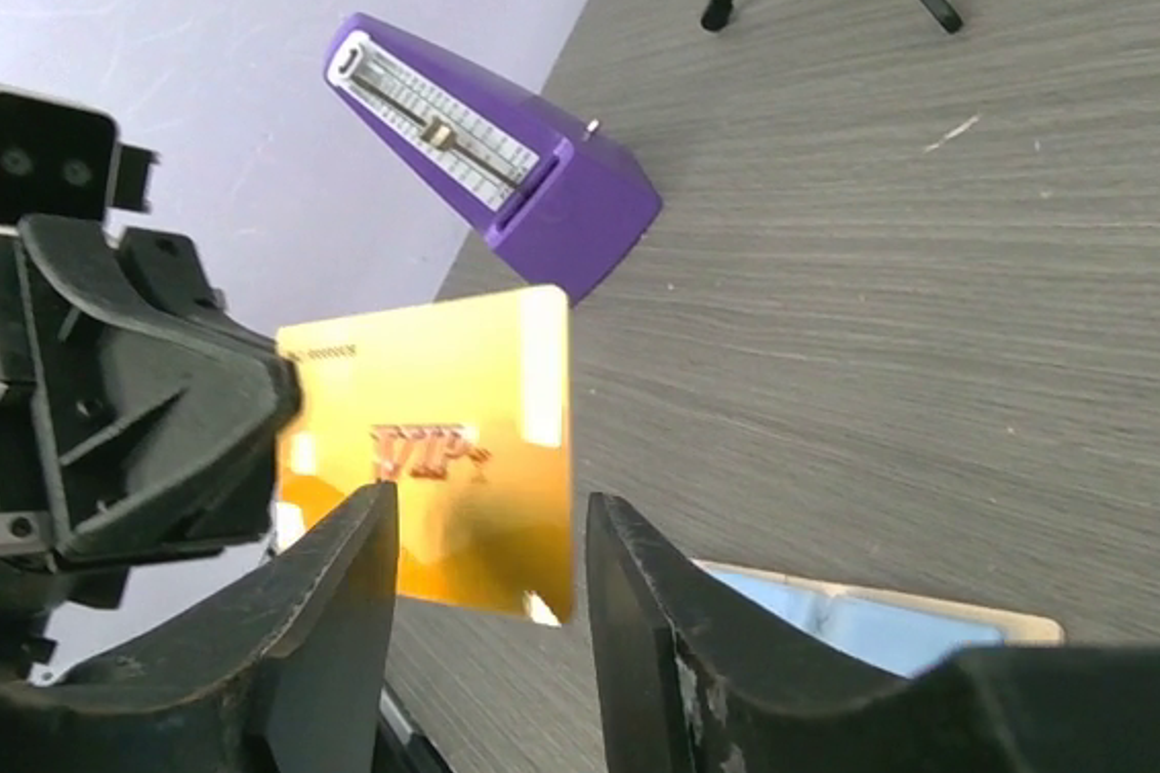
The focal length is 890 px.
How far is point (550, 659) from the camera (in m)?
0.442
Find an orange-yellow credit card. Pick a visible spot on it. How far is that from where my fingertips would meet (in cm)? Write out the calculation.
Where the fingertips would meet: at (482, 514), depth ~ 14.9 cm
Orange-yellow credit card: at (433, 415), depth ~ 16.0 cm
Forward = object depth - fingertip depth = 16.0 - 14.9 = 1.1 cm
Right of the fingertips ~ -0.9 cm
Down from the fingertips ~ -1.7 cm
Distance = sqrt(forward**2 + right**2 + down**2) = sqrt(1.1**2 + (-0.9)**2 + (-1.7)**2) = 2.2 cm
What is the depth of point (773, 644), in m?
0.083
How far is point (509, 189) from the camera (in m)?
0.530
